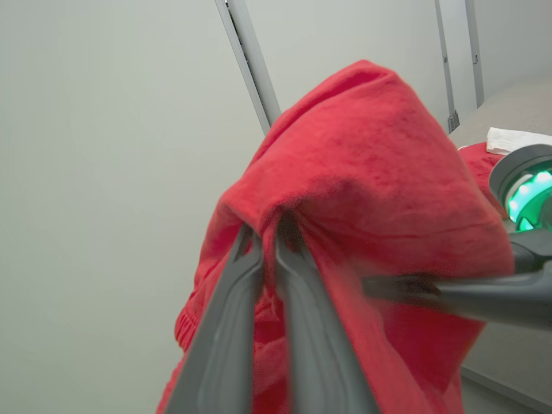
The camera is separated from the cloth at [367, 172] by 9.3cm.
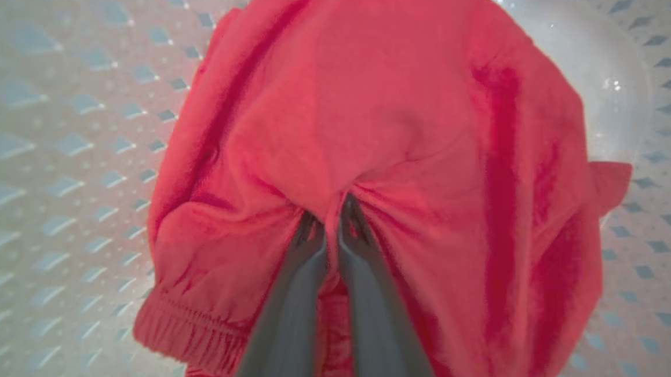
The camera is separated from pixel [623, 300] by 10.8cm.
